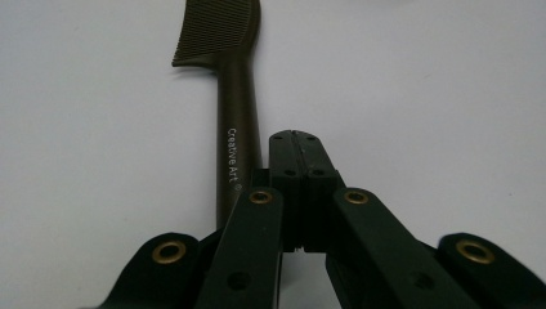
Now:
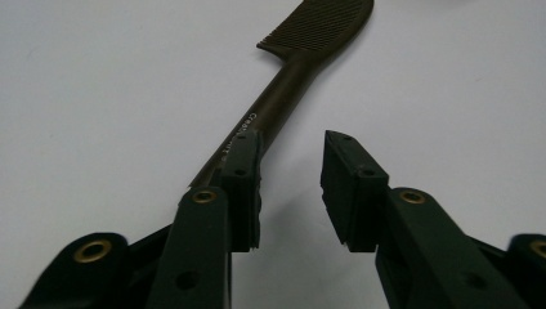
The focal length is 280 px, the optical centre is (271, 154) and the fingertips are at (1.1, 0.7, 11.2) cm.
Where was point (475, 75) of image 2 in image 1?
[426, 72]
